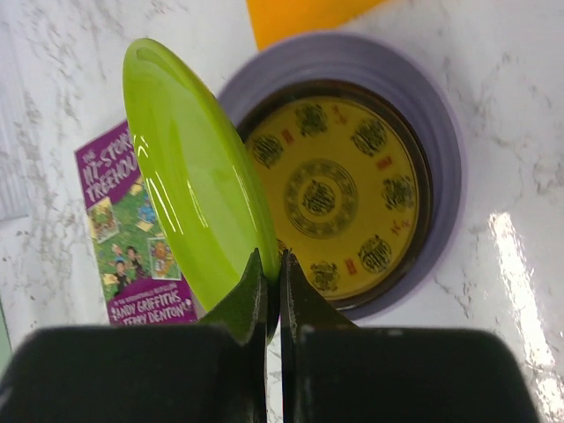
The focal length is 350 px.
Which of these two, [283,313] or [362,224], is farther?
[362,224]

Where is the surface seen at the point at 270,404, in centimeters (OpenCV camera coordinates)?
(-0.2, 5.1, 9.0)

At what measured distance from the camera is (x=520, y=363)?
20.5 cm

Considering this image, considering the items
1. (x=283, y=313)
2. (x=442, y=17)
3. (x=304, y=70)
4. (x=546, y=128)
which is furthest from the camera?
(x=304, y=70)

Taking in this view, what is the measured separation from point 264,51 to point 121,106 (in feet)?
0.640

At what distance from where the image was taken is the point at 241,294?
0.097 meters

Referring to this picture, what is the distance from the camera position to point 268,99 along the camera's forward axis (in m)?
0.248

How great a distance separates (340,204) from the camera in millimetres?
234

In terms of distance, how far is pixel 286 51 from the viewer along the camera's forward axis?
0.782ft

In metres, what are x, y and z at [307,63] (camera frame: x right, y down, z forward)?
(0.019, -0.105, 0.242)

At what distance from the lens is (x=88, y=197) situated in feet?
1.165

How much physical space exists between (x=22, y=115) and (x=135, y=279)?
306 mm

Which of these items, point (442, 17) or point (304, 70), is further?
point (304, 70)

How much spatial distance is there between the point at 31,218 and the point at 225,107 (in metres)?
0.361

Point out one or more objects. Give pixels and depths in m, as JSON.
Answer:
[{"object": "round yellow patterned plate", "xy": [339, 198], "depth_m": 0.234}, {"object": "glossy lime green plate", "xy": [189, 167], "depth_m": 0.191}, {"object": "wider lavender plate", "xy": [441, 132], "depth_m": 0.202}]

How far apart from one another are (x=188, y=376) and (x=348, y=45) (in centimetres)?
22.9

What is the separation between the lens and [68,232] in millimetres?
419

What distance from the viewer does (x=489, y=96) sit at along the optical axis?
0.203 m
